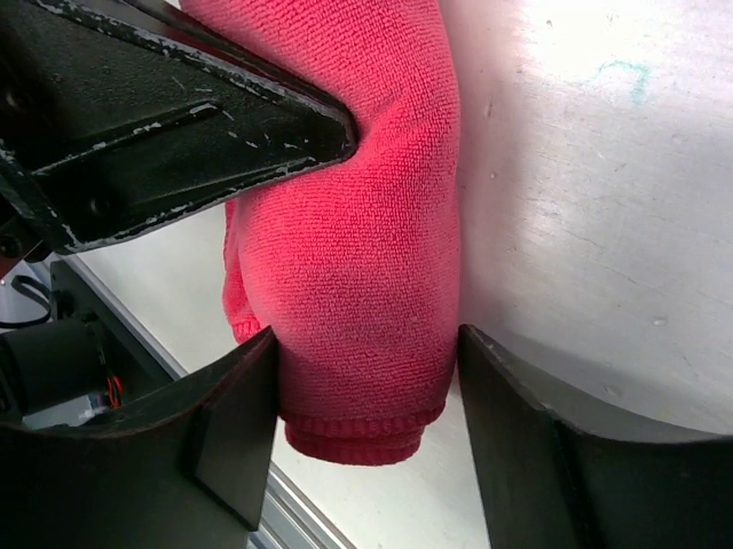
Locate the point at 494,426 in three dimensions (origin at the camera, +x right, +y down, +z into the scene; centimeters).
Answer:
(2.7, 3.3, 10.1)

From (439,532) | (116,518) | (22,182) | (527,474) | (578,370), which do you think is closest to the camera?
(116,518)

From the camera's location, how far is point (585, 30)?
11.6 centimetres

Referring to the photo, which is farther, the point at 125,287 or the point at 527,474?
the point at 125,287

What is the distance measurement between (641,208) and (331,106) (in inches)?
3.34

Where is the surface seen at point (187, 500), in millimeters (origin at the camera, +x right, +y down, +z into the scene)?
(-30, 35, 70)

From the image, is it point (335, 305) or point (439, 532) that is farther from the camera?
point (439, 532)

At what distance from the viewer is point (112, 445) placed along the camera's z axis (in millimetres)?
52

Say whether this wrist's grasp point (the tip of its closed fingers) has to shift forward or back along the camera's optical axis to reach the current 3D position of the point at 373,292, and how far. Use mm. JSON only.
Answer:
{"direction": "back", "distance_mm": 25}

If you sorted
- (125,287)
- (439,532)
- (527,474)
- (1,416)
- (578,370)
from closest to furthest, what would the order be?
(527,474) < (578,370) < (439,532) < (1,416) < (125,287)

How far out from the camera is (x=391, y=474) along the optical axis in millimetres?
197

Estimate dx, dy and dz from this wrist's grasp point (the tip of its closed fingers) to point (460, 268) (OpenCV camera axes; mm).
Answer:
(30, -22, 5)

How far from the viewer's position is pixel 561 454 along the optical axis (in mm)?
65

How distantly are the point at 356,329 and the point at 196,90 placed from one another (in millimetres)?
73

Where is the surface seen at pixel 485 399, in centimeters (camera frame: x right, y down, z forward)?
(2.7, 2.9, 11.0)

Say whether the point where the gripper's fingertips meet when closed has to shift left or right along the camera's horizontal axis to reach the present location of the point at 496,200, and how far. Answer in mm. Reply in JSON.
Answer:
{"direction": "right", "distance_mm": 39}

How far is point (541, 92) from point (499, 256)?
49 millimetres

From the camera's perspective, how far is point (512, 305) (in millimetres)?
145

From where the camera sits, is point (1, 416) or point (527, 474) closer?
point (527, 474)

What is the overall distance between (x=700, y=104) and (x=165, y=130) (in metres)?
0.130

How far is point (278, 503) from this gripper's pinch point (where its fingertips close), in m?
0.160

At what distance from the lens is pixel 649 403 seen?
0.409ft

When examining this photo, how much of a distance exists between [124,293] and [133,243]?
52 millimetres

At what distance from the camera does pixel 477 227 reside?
0.147 meters

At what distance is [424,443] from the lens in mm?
181

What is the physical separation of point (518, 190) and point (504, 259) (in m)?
0.022

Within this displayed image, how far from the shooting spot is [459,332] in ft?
0.490
